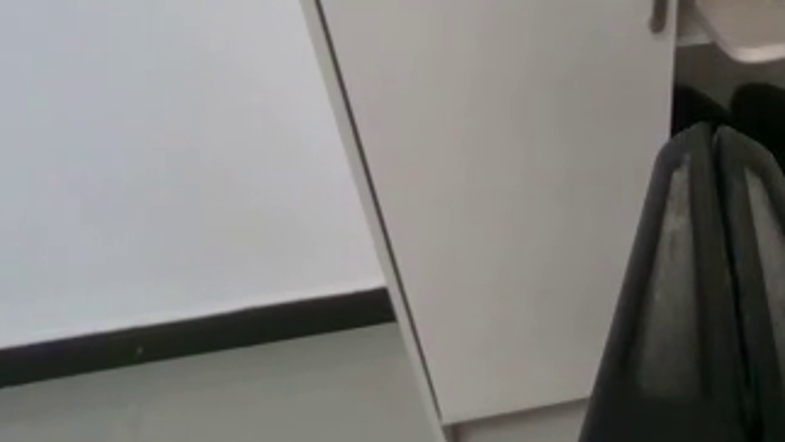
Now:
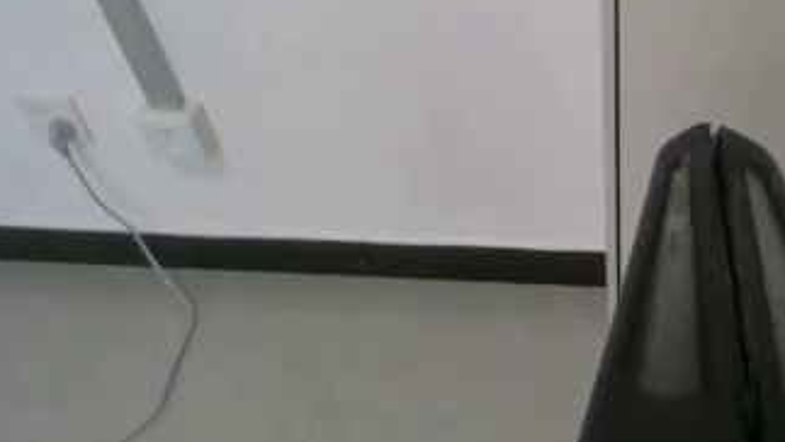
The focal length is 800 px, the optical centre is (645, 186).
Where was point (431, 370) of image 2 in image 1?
out of view
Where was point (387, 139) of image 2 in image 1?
[135, 211]
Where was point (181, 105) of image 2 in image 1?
out of view
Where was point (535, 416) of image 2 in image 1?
out of view
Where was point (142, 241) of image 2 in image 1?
out of view
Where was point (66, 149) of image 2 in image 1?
out of view
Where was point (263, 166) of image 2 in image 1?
out of view
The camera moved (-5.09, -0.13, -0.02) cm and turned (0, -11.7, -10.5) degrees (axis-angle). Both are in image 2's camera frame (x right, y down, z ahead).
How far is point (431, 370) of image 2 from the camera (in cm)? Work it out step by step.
Same point in image 1: out of view, so can't triangulate
Depth: about 93.7 cm
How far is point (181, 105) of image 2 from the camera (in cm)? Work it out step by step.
Same point in image 1: out of view, so can't triangulate
Depth: about 84.8 cm
